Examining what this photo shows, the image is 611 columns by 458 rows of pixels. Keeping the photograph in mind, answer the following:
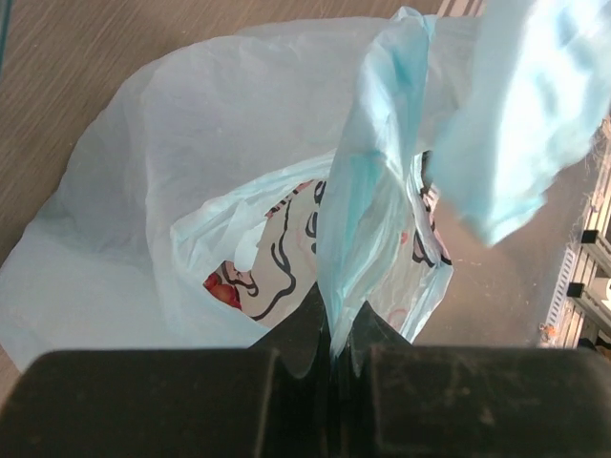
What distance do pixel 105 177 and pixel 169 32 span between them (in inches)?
6.37

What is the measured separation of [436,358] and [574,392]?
0.035ft

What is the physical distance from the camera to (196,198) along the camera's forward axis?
25.1 centimetres

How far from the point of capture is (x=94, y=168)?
32.6 centimetres

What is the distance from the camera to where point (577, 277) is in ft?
2.434

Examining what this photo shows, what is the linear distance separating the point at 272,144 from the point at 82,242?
17.6 centimetres

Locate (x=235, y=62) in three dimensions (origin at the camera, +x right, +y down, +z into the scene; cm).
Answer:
(-4.1, -9.9, 24.8)

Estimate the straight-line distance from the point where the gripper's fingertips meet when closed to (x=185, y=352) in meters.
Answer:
0.116

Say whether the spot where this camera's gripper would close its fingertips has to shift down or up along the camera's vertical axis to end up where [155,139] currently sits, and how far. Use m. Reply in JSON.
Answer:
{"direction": "up", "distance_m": 0.074}

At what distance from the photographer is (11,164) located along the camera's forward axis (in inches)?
13.11

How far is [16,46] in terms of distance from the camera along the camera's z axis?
33.6 centimetres

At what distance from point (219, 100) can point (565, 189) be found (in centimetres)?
72.1

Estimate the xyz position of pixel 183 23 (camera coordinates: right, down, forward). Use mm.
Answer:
(-113, -193, 397)

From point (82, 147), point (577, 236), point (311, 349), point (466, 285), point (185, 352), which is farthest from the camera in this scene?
point (577, 236)

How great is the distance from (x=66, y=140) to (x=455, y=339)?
1.713 feet

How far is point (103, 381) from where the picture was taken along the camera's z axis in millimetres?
34

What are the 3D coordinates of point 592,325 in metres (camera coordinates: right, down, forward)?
(0.623, 0.211, 0.838)

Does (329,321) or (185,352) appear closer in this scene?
(185,352)

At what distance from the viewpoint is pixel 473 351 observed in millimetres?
33

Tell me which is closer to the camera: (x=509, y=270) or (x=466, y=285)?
(x=466, y=285)

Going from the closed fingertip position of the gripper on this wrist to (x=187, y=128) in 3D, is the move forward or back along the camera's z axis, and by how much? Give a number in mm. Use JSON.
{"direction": "forward", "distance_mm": 111}

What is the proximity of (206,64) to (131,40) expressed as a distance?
0.547ft

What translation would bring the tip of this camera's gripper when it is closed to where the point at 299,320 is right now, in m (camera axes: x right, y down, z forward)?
(-0.011, 0.003, -0.051)

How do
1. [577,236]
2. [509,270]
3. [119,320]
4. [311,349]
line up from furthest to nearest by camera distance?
[577,236], [509,270], [119,320], [311,349]

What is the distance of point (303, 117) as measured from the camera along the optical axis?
0.249m

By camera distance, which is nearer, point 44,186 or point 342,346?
point 342,346

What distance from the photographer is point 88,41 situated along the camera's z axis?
359 mm
